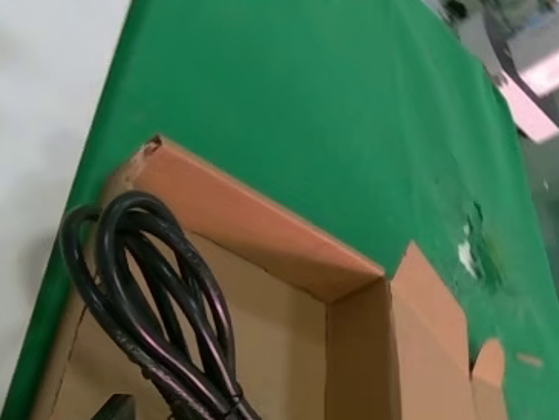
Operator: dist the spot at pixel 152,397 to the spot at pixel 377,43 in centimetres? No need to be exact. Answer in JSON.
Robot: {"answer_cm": 49}
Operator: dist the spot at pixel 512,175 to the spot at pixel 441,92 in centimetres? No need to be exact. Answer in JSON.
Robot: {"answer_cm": 16}
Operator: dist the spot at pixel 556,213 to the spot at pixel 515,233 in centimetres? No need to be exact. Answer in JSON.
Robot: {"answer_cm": 295}
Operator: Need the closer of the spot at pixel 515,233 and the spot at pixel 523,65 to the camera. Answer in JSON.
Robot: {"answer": "spot at pixel 515,233"}
